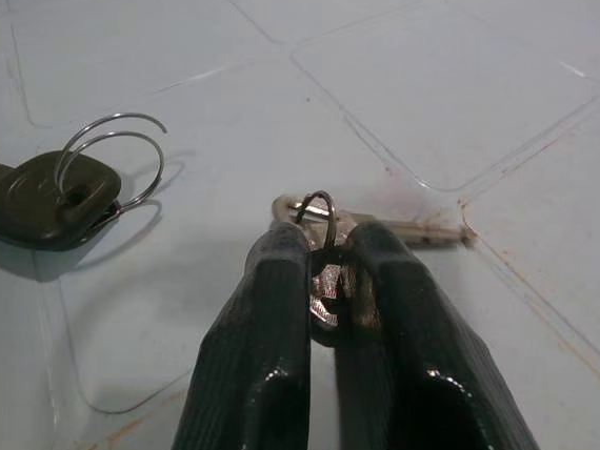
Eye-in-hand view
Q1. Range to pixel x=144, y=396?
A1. 88 mm.

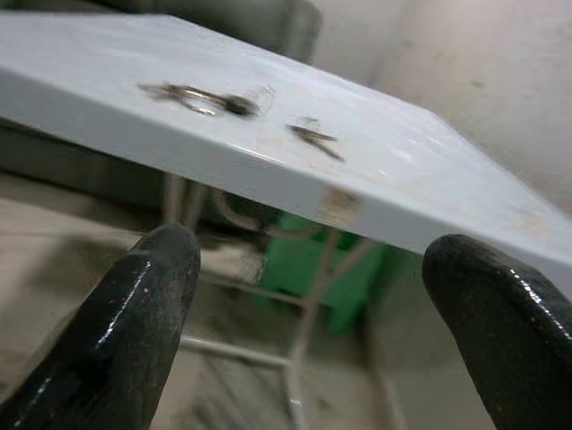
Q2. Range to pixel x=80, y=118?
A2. 276 mm.

